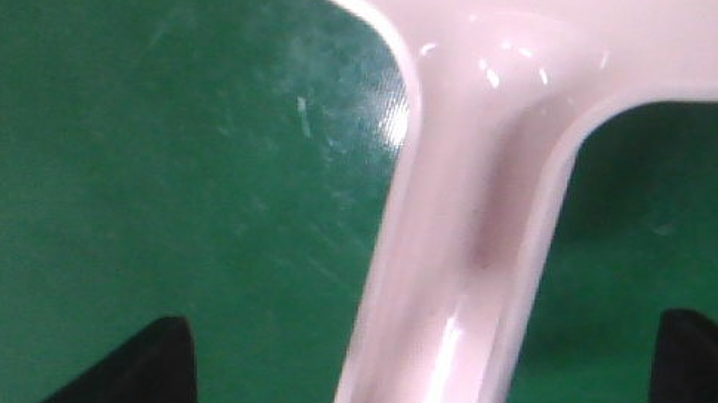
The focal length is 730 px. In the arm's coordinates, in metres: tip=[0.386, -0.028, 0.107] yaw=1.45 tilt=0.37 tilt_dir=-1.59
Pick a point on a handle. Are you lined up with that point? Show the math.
Handle: at (478, 188)
Going straight down, the gripper lands at: (446, 330)
Gap right in the image: about 0.002 m
Gap up in the image: about 0.024 m
Image right, in the arm's axes = (cos(yaw), sin(yaw)) = (cos(1.45), sin(1.45)) = (0.121, 0.993)
Image up, in the arm's axes = (-sin(yaw), cos(yaw)) = (-0.993, 0.121)
Move = gap right * image right + gap up * image up = 0.002 * (0.121, 0.993) + 0.024 * (-0.993, 0.121) = (-0.024, 0.005) m
Goal = tip + move = (0.386, -0.028) + (-0.024, 0.005) = (0.362, -0.023) m
Distance to move = sqrt((-0.024)^2 + 0.005^2) = 0.025 m
Lined up (within 0.02 m)? 0.025 >= 0.02, so no
